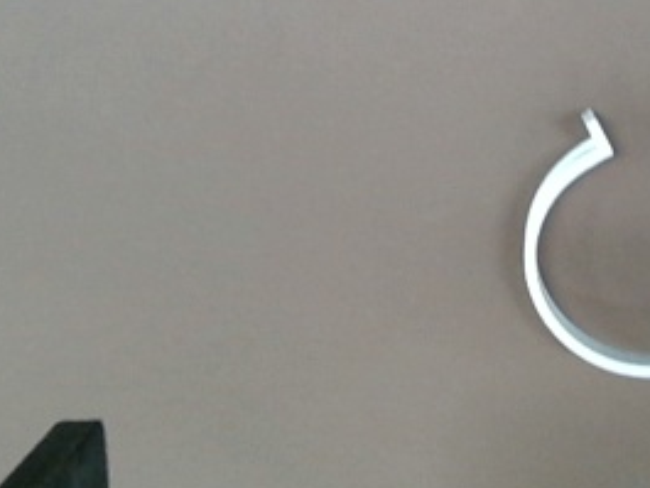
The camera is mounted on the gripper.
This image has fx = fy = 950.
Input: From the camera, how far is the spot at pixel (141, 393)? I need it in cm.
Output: 72.1cm
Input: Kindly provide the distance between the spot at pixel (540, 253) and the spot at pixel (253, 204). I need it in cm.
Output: 19.7cm
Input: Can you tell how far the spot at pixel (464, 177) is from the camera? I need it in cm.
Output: 62.3cm
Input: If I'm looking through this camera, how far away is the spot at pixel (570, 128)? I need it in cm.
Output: 59.9cm
